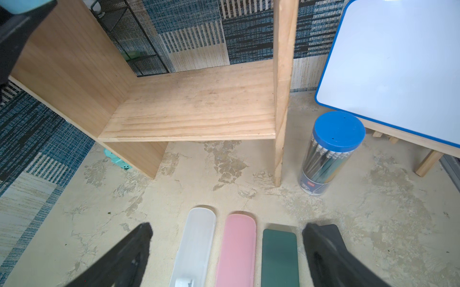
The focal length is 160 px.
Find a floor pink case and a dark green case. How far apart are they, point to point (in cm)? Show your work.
Floor pink case: pixel (235, 267), depth ≈ 35.2 cm
Dark green case: pixel (280, 263), depth ≈ 32.7 cm
Gap across the image ≈ 9.3 cm
Depth gap = 35.2 - 32.7 = 2.5 cm
Total distance = √(gap across the image² + depth gap²) = √(9.3² + 2.5²) = 9.6 cm
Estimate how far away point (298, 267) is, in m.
0.32
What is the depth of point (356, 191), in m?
0.38
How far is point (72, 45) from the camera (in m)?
0.31
